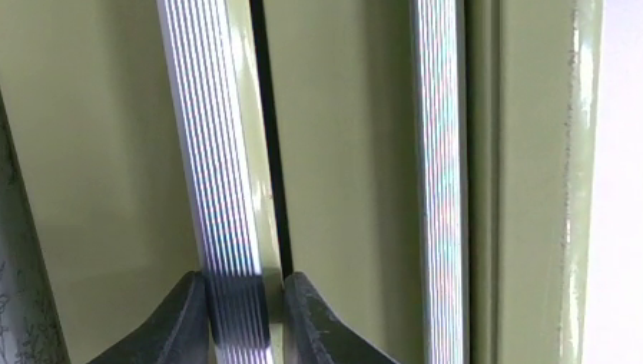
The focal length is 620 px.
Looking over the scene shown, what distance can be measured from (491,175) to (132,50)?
11.5 cm

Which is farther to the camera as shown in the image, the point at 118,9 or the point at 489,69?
the point at 489,69

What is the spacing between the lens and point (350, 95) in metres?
0.198

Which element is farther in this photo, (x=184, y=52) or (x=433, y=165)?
(x=433, y=165)

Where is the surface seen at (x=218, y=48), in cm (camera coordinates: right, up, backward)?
(-2.0, 2.6, -11.9)

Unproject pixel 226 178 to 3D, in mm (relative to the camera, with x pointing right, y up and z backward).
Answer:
(-20, 1, -127)

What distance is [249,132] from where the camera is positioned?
0.422 ft

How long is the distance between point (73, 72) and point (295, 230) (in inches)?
3.88

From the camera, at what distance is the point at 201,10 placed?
4.61 inches

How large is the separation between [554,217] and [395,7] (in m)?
0.080

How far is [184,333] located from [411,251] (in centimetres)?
12.5

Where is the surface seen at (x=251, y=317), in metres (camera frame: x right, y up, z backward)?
(-0.016, -0.031, -0.140)

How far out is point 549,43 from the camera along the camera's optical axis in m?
0.184

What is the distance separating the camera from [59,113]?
0.137 metres

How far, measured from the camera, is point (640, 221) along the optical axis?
53.7cm

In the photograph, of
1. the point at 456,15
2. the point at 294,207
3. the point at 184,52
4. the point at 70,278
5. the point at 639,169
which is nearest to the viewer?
the point at 184,52

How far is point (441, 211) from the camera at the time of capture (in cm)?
19.5

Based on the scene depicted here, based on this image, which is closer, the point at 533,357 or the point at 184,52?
the point at 184,52

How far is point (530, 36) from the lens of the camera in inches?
7.22

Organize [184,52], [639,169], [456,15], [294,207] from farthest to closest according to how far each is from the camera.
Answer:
[639,169]
[294,207]
[456,15]
[184,52]

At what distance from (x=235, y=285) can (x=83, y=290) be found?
0.046 m

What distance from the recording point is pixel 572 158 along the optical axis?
19.4cm

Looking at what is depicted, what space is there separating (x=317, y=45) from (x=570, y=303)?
11.7 centimetres
